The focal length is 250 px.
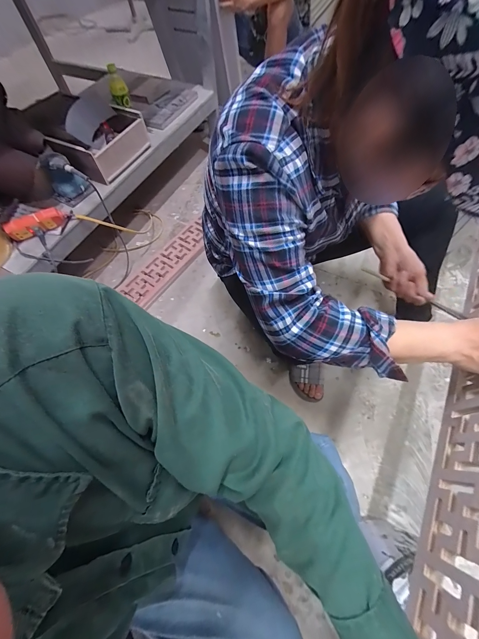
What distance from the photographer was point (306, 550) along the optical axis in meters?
0.244

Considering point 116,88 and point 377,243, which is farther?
point 116,88

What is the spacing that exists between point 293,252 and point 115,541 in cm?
36.5

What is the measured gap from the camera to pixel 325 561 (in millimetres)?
237

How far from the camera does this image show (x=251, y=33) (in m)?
1.442

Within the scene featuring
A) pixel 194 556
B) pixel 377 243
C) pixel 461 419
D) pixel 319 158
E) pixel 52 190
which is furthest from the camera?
pixel 52 190

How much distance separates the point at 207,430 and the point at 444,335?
0.370 meters

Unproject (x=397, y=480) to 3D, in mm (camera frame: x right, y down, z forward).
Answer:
(443, 452, 714)

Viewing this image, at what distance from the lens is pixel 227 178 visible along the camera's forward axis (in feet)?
1.091

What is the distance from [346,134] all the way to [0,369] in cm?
40.5

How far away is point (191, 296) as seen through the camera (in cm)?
103.3

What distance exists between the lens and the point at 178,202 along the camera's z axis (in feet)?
4.411

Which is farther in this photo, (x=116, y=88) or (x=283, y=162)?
(x=116, y=88)

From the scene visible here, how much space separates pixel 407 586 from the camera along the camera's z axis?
1.175 feet

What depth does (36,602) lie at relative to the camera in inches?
5.67

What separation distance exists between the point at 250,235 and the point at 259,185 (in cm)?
6.0

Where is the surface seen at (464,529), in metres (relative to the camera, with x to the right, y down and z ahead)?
(0.278, 0.259, 0.314)

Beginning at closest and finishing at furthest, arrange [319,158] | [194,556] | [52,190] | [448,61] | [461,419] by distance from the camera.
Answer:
1. [448,61]
2. [319,158]
3. [461,419]
4. [194,556]
5. [52,190]

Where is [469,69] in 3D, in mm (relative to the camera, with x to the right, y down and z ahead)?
(175, -190, 194)

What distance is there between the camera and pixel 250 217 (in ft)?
1.081

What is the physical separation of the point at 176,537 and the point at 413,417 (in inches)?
31.09

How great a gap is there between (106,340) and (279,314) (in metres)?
0.233

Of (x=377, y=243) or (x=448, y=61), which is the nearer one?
(x=448, y=61)
